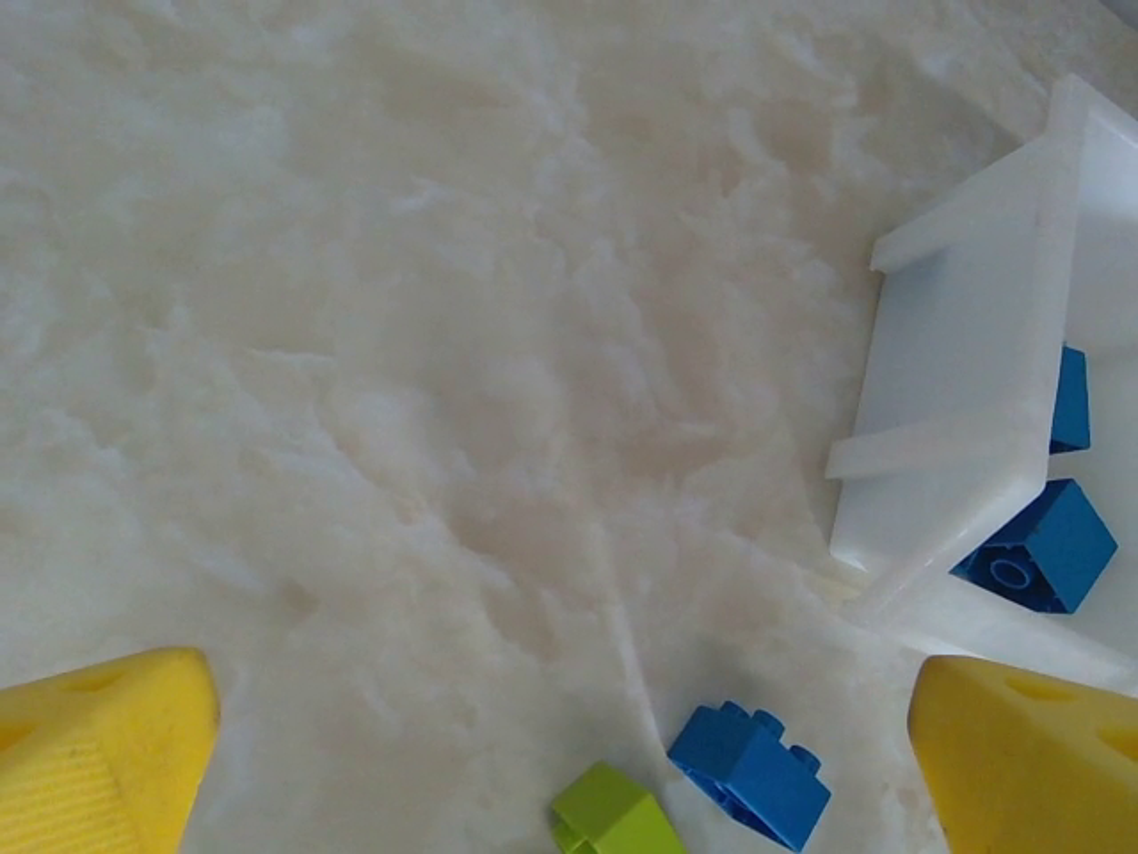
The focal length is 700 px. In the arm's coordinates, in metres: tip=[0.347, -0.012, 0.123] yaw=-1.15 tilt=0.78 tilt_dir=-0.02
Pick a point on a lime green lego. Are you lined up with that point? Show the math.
Lime green lego: at (607, 813)
Where the gripper would land if lowered straight down: (404, 641)
Gap right in the picture ≈ 0.048 m
Gap up in the picture ≈ -0.041 m
Picture right, in the arm's axes = (cos(yaw), sin(yaw)) = (cos(-1.15), sin(-1.15)) = (0.408, -0.913)
Picture up, in the arm's axes = (-sin(yaw), cos(yaw)) = (0.913, 0.408)
Move = gap right * picture right + gap up * picture up = 0.048 * (0.408, -0.913) + (-0.041) * (0.913, 0.408) = (-0.018, -0.061) m
Goal = tip + move = (0.347, -0.012) + (-0.018, -0.061) = (0.329, -0.073) m
Distance to move = sqrt((-0.018)^2 + (-0.061)^2) = 0.064 m
Lined up (within 0.02 m)? 0.064 >= 0.02, so no
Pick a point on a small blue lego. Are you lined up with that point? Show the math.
Small blue lego: at (1073, 401)
Where the gripper would land if lowered straight down: (404, 641)
Gap right in the picture ≈ 0.234 m
Gap up in the picture ≈ 0.085 m
Picture right, in the arm's axes = (cos(yaw), sin(yaw)) = (cos(-1.15), sin(-1.15)) = (0.408, -0.913)
Picture up, in the arm's axes = (-sin(yaw), cos(yaw)) = (0.913, 0.408)
Move = gap right * picture right + gap up * picture up = 0.234 * (0.408, -0.913) + 0.085 * (0.913, 0.408) = (0.173, -0.179) m
Goal = tip + move = (0.347, -0.012) + (0.173, -0.179) = (0.520, -0.191) m
Distance to move = sqrt(0.173^2 + (-0.179)^2) = 0.249 m
Lined up (within 0.02 m)? 0.249 >= 0.02, so no
